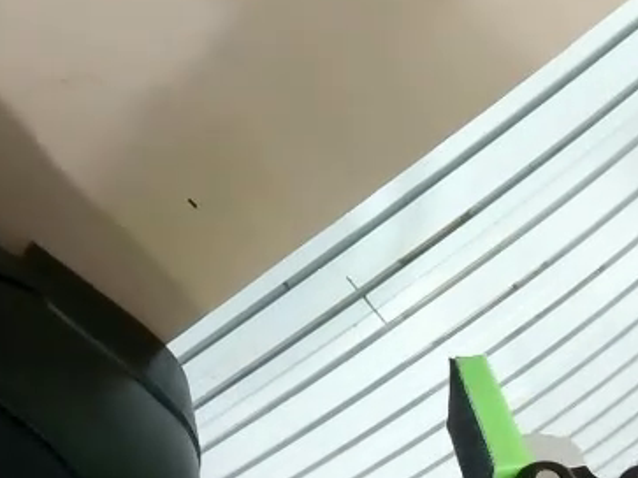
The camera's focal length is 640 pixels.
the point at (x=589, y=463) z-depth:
46 cm
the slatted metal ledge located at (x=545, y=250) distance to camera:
36 cm
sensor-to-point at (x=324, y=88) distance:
16 cm
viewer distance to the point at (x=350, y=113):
16 cm
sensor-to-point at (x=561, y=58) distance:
31 cm
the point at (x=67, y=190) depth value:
16 cm
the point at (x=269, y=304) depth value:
35 cm
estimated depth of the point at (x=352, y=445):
40 cm
